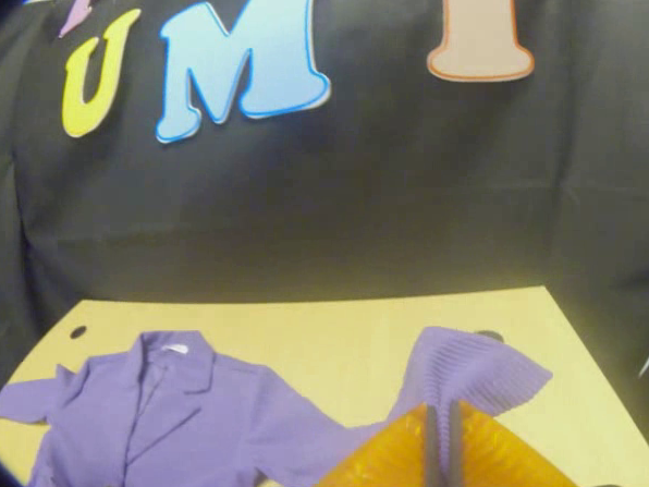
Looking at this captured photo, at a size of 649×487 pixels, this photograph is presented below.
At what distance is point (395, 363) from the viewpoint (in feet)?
1.458

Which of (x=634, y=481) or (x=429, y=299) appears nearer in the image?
(x=634, y=481)

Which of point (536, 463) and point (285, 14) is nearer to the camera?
point (536, 463)

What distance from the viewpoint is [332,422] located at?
1.198ft

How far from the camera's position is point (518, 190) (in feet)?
1.565

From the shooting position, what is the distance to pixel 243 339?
57.1 cm

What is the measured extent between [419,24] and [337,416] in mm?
597

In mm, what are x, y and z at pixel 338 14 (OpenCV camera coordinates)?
(-16, -375, 414)

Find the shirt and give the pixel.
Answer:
[158,434]

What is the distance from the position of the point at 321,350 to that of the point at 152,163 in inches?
19.65

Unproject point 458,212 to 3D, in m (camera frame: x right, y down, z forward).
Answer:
(0.209, -0.056, 0.518)

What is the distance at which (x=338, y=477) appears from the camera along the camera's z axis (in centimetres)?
8.2

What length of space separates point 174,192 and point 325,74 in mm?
360

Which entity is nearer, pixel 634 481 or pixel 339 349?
pixel 634 481

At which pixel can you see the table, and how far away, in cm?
(354, 325), 55.0 cm

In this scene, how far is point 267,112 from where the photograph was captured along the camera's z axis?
1.652 ft

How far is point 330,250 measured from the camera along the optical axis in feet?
1.946

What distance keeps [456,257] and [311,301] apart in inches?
11.06

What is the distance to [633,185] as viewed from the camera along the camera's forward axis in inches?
14.60
